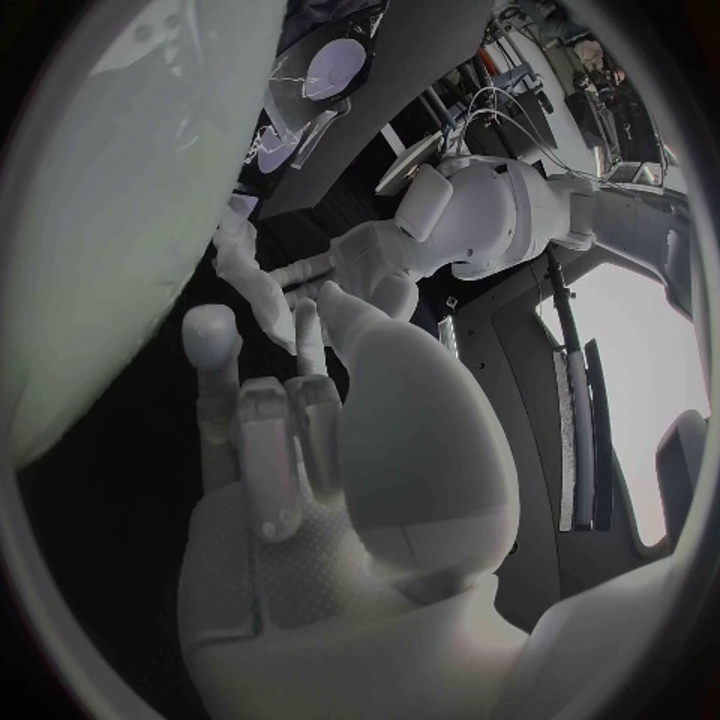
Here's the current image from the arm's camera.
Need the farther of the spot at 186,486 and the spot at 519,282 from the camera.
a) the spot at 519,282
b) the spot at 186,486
a

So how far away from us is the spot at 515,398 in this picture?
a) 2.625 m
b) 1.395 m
b

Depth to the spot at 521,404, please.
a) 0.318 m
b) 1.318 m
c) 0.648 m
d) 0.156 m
b

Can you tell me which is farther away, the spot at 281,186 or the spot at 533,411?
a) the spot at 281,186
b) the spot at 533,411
b

